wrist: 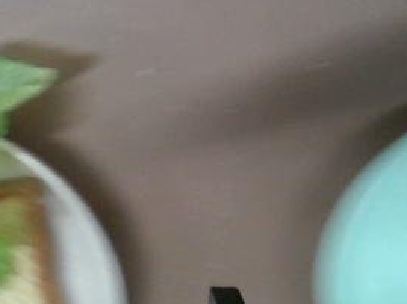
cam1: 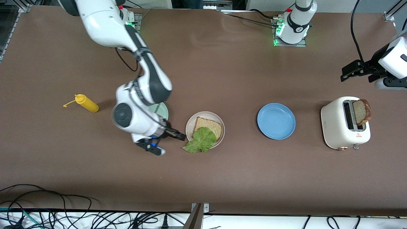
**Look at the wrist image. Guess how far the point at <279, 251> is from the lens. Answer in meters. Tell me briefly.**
Approximately 0.320 meters.

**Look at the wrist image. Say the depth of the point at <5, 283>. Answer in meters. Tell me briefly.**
It's 0.324 meters away.

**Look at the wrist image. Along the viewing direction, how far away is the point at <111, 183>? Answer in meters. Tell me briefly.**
It's roughly 0.317 meters from the lens.

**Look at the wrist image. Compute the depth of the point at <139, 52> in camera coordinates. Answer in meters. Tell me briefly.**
0.286 meters or so.

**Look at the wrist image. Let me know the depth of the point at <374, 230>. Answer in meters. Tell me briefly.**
The camera is 0.295 meters from the point at <374, 230>.

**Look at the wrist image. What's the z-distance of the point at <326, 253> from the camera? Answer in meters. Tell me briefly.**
It's roughly 0.317 meters from the lens.

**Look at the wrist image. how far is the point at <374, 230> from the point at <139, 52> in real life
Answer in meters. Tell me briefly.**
Close to 0.139 meters.

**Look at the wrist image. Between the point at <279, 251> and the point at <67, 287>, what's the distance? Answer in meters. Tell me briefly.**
About 0.121 meters.

